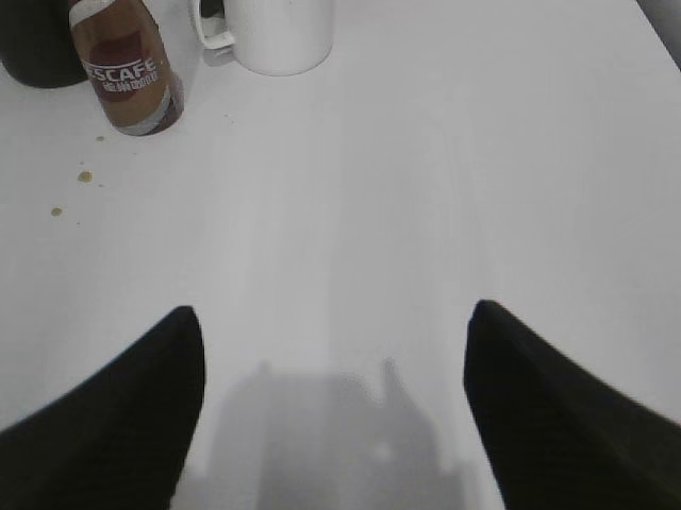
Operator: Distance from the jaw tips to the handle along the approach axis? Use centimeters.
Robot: 33.7 cm
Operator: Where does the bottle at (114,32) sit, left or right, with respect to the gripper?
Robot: left
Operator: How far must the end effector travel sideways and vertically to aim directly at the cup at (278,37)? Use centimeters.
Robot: left: 3.9 cm and up: 4.6 cm
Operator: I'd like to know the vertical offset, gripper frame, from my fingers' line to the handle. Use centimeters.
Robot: up: 4.3 cm
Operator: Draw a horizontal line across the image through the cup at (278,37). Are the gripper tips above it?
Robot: no
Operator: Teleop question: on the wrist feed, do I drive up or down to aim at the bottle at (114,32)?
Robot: up
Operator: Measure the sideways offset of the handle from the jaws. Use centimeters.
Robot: left: 8.2 cm
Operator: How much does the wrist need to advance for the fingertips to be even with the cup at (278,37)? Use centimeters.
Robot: 32.3 cm
